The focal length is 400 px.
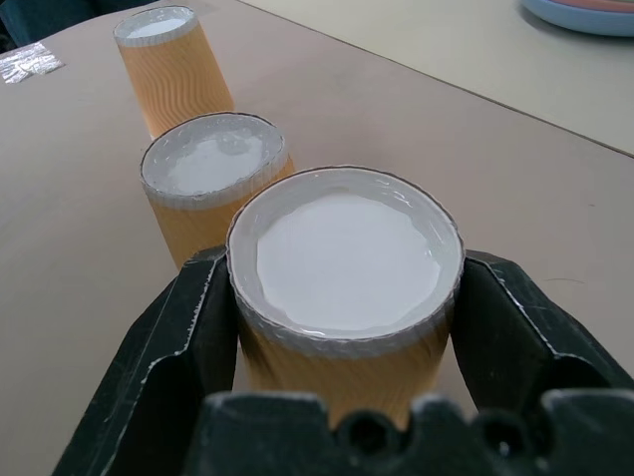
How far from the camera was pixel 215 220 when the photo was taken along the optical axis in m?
0.131

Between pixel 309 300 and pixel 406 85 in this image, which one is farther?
pixel 406 85

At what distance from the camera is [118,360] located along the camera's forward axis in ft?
0.200

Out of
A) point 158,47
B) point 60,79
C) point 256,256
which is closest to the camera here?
point 256,256

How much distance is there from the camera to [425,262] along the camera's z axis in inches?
3.41

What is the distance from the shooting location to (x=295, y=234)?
0.095 meters

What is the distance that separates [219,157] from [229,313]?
2.78 inches

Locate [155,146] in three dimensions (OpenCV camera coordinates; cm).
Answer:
(-6.0, -3.4, 14.5)

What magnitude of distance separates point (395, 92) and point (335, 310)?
28.2cm

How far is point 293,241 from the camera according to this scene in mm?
94

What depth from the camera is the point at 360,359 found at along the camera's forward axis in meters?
0.074

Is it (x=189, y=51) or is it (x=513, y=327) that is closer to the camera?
(x=513, y=327)

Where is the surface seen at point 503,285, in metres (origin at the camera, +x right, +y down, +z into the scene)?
(0.035, 0.009, 0.074)

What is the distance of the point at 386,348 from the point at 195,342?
0.113 ft

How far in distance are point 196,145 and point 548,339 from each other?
0.128m

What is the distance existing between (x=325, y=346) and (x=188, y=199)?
7.6 centimetres

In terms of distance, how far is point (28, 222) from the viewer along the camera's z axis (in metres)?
0.256

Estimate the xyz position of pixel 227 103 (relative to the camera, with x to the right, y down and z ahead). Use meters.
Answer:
(-0.063, -0.095, 0.275)

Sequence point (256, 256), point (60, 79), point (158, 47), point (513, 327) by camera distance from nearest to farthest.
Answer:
1. point (513, 327)
2. point (256, 256)
3. point (158, 47)
4. point (60, 79)

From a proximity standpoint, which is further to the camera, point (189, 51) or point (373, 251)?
point (189, 51)

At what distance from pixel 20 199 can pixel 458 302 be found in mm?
307

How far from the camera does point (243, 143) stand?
14.5 cm

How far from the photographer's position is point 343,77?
1.145 ft
